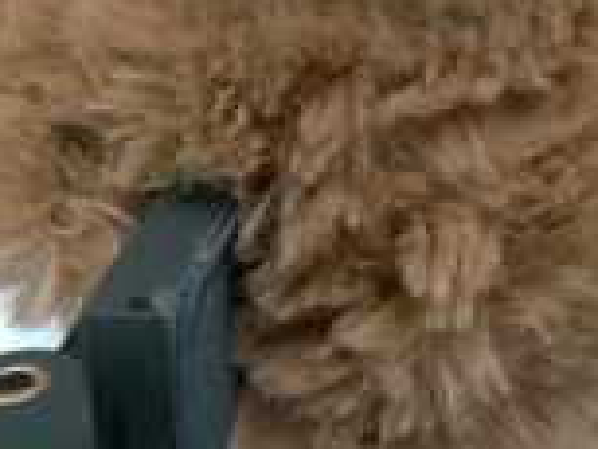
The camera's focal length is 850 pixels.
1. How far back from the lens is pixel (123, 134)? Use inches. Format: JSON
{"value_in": 3.5}
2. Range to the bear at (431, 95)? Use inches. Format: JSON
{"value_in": 3.0}
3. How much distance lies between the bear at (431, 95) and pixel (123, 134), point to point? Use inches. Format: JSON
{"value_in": 1.3}
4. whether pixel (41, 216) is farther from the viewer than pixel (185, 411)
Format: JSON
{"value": true}
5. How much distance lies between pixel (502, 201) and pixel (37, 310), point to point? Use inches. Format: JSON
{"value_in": 2.2}
